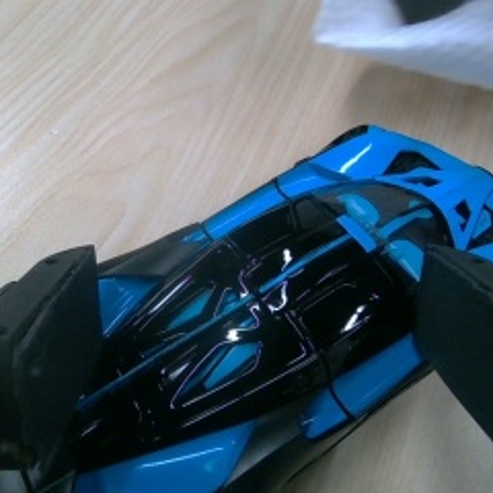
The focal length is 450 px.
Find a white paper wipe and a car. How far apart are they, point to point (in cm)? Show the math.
White paper wipe: at (457, 46), depth: about 13.0 cm
Car: at (259, 352), depth: about 8.3 cm
Difference in the image plane: about 10.0 cm
Depth difference = 13.0 - 8.3 = 4.7 cm
Distance = sqrt(difference in the image plane^2 + depth difference^2) = sqrt(10.0^2 + 4.7^2) = 11.0 cm
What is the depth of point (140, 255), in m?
0.10
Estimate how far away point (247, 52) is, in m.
0.20
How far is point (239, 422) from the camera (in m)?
0.08
